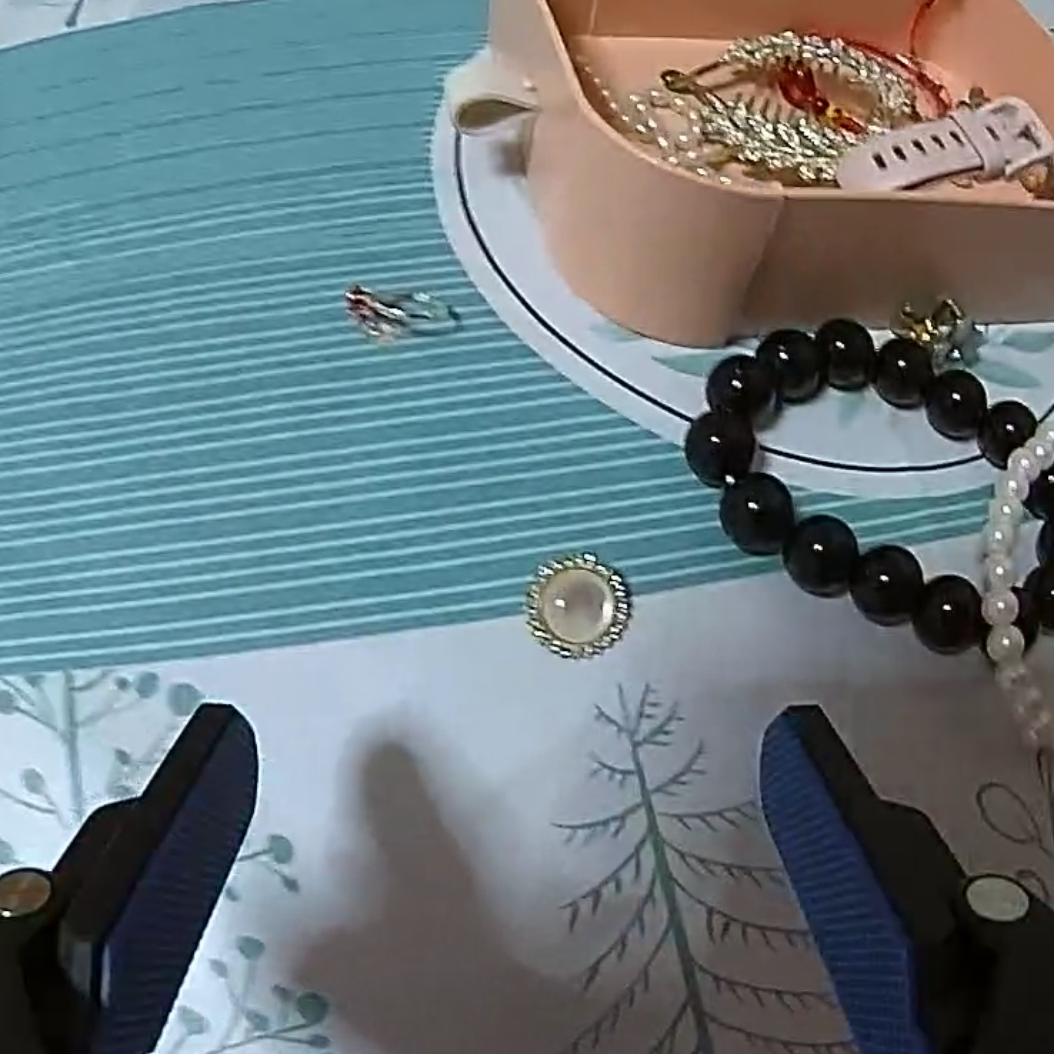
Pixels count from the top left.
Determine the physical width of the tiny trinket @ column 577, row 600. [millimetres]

20 millimetres

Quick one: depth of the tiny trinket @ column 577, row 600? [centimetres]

16.7 centimetres

